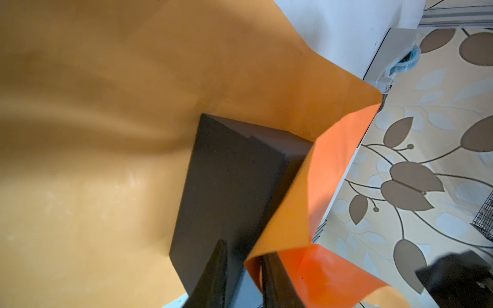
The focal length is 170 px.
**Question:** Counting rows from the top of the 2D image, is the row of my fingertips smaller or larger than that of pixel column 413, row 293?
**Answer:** smaller

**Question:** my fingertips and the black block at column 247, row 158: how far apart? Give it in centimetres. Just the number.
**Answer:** 5

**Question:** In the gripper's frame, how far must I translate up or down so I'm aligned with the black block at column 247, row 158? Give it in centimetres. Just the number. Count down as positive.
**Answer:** -4

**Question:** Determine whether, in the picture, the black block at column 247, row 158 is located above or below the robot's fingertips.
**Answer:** above

